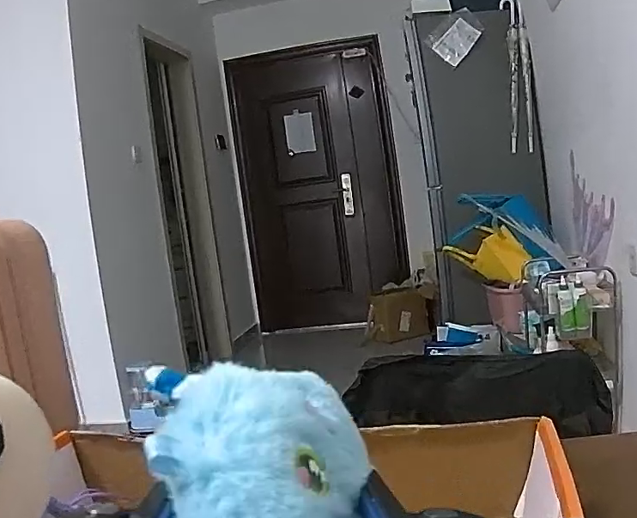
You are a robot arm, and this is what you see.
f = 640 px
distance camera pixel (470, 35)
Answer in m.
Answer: About 2.75m.
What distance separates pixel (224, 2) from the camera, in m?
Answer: About 4.45m.
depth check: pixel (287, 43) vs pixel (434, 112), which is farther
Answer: Pixel (287, 43).
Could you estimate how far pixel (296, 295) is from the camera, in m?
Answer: About 4.81m.
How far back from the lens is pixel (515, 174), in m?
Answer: About 2.80m.
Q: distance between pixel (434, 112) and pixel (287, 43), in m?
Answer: About 2.12m.
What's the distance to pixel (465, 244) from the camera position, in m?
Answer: About 2.71m.
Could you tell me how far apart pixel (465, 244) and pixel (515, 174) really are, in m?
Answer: About 0.43m.
